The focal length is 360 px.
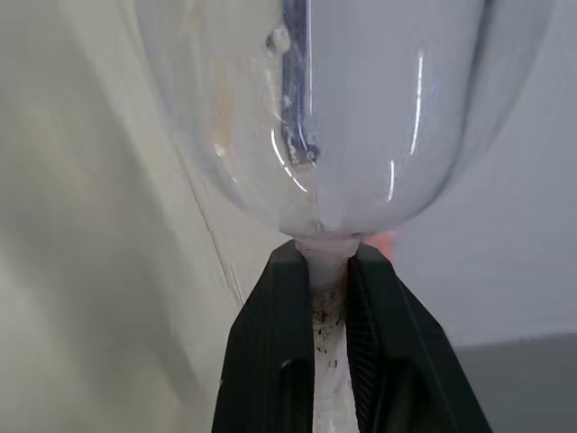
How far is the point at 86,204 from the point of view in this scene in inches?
4.74

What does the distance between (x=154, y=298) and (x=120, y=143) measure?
6.5 centimetres

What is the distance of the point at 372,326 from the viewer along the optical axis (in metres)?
0.065

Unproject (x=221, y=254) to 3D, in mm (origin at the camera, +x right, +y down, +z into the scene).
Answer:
(-34, 21, 199)

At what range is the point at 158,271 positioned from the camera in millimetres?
143

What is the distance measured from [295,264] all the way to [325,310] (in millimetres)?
16

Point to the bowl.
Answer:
(334,108)

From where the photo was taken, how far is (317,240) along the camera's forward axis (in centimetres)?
7.6

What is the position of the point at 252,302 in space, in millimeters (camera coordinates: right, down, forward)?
(-6, 17, 70)

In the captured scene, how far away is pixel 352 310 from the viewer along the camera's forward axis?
0.078m

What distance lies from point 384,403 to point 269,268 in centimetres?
3.3

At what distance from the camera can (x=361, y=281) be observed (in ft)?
0.237

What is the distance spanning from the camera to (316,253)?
0.254 feet

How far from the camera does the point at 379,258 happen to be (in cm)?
7.8
